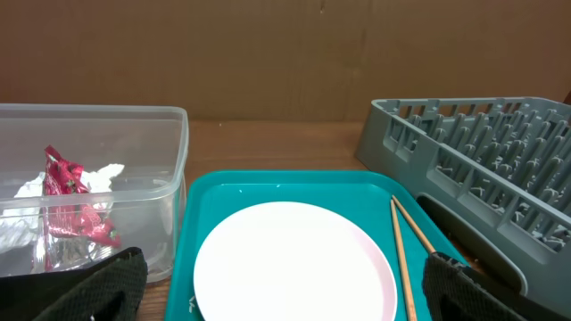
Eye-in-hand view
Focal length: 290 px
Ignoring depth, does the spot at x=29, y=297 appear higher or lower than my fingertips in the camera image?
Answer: Lower.
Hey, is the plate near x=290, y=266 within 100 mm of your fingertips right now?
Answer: No.
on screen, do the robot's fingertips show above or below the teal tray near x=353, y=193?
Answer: Below.
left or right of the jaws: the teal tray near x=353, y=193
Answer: Right.
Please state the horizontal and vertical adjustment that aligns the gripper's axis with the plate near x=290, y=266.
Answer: 4 mm to the right, 151 mm down.
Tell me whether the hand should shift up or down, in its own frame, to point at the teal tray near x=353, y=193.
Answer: Down.
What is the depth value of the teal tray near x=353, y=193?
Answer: Roughly 422 mm.
